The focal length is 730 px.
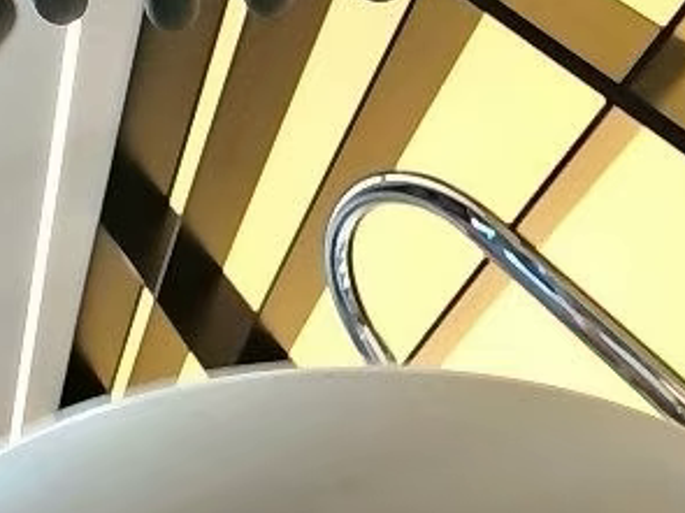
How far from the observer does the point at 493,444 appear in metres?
0.175

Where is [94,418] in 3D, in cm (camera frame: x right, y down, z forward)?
(-5.4, 3.6, 15.7)

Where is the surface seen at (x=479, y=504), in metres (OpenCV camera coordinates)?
(0.028, 0.053, 0.172)

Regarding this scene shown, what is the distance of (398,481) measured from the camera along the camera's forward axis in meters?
0.168

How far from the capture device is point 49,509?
150 millimetres

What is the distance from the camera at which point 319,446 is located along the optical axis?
16.5 centimetres

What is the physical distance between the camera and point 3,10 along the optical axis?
62 millimetres

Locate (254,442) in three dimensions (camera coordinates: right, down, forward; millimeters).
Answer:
(-19, 40, 162)

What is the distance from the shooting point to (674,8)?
3.626 feet

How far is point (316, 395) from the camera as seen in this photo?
0.547 feet

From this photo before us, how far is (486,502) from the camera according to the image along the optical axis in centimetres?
17.2

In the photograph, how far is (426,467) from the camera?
0.560 ft
